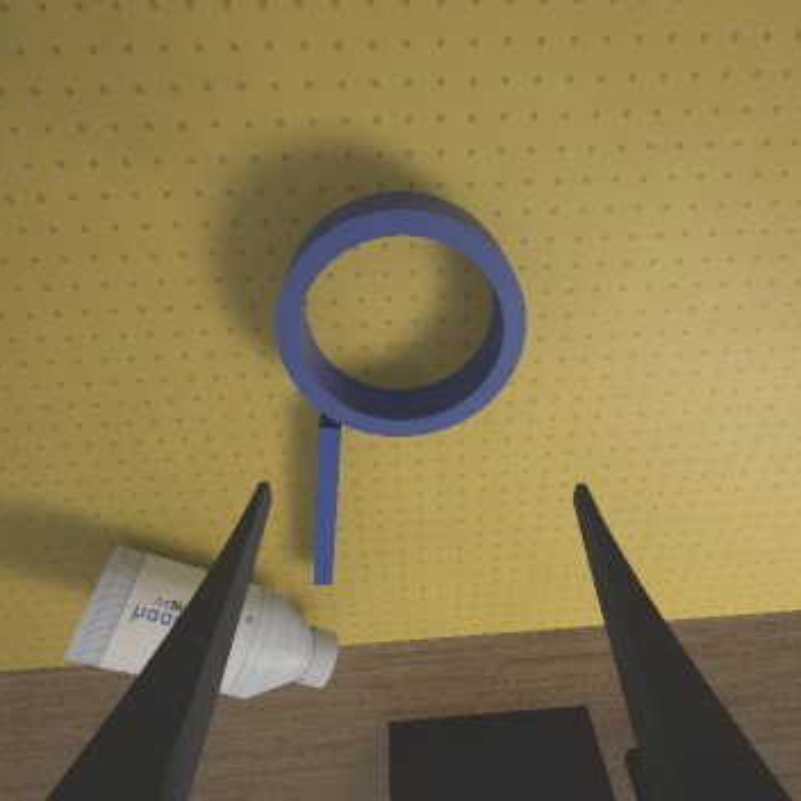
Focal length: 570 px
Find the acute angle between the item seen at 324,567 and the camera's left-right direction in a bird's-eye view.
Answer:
~84°
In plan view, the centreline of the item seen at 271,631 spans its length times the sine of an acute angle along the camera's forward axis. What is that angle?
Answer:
~30°
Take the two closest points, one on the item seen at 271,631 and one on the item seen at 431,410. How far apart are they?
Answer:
~121mm
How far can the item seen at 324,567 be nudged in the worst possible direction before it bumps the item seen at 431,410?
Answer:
~9mm
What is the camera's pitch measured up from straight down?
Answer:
~34°
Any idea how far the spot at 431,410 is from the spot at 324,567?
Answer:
~116mm
